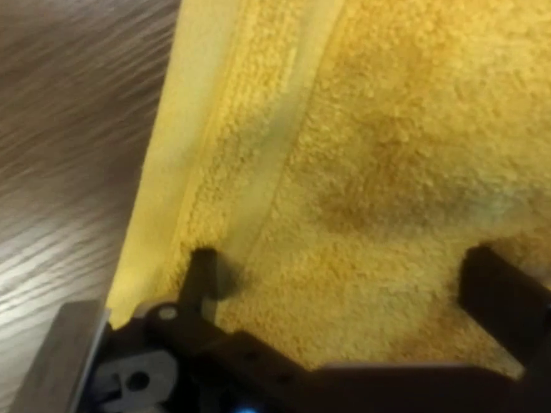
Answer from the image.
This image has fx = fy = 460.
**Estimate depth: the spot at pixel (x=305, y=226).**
15.1 cm

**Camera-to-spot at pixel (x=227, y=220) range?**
15.1 cm

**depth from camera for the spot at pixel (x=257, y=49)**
13.7 cm

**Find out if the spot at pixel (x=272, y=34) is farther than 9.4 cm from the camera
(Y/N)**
Y

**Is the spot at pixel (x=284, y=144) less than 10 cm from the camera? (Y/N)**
N

